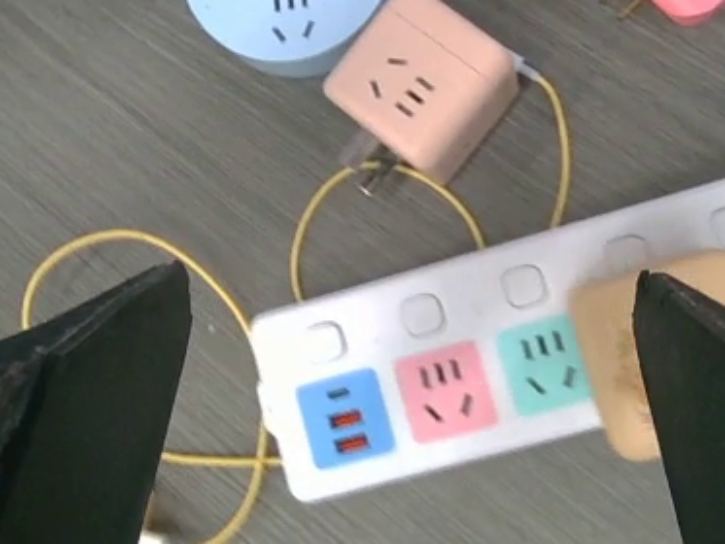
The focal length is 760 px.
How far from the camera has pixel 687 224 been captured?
0.282 m

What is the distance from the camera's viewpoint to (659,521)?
0.313 m

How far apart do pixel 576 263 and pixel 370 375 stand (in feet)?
0.304

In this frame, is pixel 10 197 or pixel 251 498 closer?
pixel 251 498

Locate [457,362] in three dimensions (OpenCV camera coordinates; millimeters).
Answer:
(38, 35, 302)

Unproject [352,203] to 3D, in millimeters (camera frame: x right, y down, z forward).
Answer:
(-4, -32, 350)

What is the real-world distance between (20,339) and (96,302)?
1.8cm

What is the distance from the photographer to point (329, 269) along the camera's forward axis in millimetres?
352

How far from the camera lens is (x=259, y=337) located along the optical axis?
1.051 feet

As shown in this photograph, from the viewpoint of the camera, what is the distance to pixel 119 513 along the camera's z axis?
12.4 centimetres

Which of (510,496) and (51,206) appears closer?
(510,496)

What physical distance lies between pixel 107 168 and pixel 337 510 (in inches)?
7.74

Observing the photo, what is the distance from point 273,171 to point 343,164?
39 millimetres

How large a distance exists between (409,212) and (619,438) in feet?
0.478

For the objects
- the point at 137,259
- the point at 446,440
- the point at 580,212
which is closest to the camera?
the point at 446,440

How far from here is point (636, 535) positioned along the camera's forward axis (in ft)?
1.035

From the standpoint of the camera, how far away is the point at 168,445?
0.370 meters

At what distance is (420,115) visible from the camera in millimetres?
285

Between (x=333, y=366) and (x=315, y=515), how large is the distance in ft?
0.261

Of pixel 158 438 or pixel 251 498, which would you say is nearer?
pixel 158 438

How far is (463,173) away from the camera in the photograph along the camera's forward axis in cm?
33.8

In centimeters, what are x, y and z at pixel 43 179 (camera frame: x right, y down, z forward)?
(-15.9, -4.7, 39.1)

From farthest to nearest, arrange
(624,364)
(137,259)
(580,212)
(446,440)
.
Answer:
(137,259)
(580,212)
(446,440)
(624,364)
